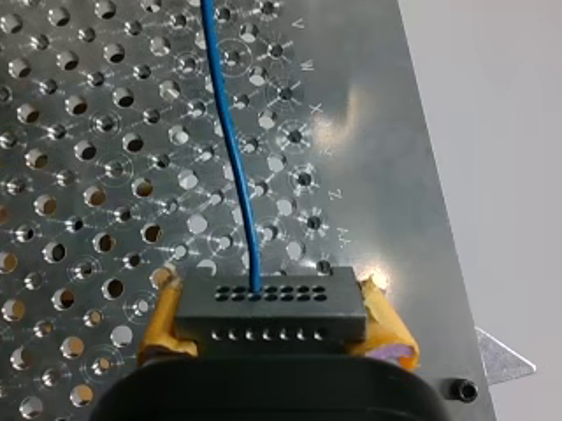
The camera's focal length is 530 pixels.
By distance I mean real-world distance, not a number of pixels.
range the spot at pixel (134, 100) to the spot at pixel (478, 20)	0.170 metres
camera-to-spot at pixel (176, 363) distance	0.085 metres
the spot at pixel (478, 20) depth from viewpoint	0.266 metres
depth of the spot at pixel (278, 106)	0.240 metres
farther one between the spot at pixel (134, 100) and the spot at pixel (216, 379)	The spot at pixel (134, 100)
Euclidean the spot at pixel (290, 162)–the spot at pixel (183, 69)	0.063 metres
